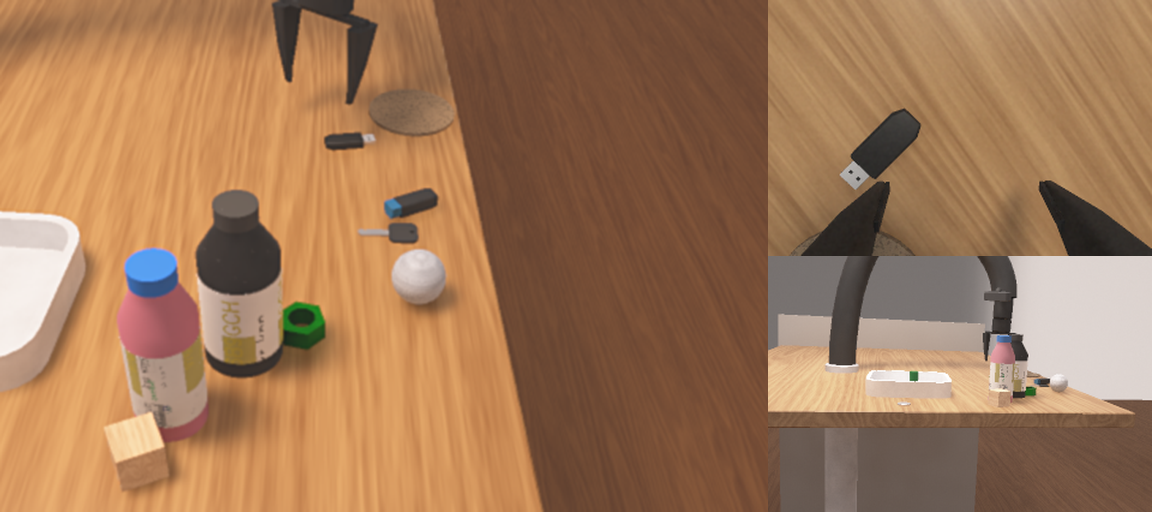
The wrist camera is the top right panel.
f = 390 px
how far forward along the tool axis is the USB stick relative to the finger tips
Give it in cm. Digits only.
3.2

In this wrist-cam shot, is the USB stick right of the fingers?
no

